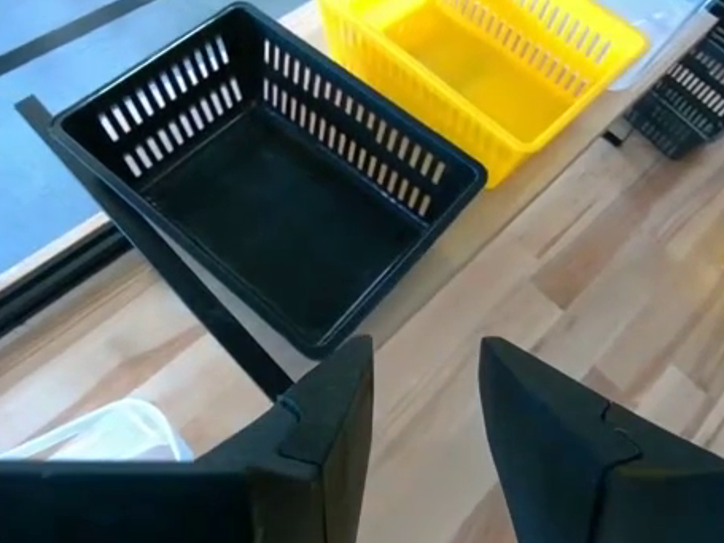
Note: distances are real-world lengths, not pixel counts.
As the crow flies, point (680, 301) to point (99, 215) is nineteen inches.
Compared with point (99, 215), point (23, 32) is farther from the lens by fifty-one inches.
Point (680, 301) lies at roughly seventeen inches from the camera.
The Euclidean distance from point (291, 511) to point (23, 32) measures eighty-four inches.
Point (587, 215) appears at a camera distance of eighteen inches.
Point (615, 515) is at a depth of two inches.
Relative to the camera, point (654, 10) sits at a depth of eleven inches.
